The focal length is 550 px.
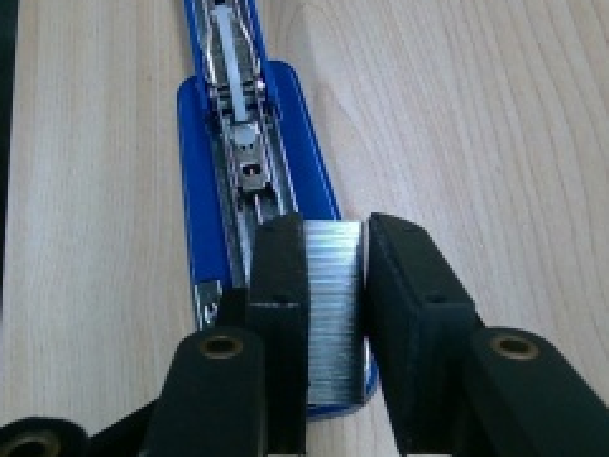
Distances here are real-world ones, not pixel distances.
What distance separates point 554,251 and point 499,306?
30 millimetres

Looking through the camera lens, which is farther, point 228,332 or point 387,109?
point 387,109

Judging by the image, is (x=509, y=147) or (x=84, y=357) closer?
(x=84, y=357)

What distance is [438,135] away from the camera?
0.713 feet

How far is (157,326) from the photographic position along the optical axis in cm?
19.4

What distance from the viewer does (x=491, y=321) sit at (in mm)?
194

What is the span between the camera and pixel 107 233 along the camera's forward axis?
0.674ft

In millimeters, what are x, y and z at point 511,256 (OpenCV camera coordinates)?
(75, 10, 202)

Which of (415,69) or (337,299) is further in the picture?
(415,69)

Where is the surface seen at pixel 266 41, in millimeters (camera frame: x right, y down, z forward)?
(-16, -80, 232)

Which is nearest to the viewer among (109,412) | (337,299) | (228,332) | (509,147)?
(228,332)

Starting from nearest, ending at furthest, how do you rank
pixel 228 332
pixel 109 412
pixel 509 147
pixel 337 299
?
pixel 228 332
pixel 337 299
pixel 109 412
pixel 509 147

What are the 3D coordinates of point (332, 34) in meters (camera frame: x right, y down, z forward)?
(0.012, -0.083, 0.233)

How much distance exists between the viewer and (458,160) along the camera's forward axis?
21.4 cm

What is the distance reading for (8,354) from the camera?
0.191 metres

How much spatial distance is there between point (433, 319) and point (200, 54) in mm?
151

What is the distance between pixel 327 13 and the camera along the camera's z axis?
9.31 inches

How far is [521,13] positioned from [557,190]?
0.268ft

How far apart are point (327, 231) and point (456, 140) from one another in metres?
0.131

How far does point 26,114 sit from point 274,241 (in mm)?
176

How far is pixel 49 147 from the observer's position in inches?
8.54

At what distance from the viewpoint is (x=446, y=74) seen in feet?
0.742

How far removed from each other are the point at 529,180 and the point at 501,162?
0.040ft
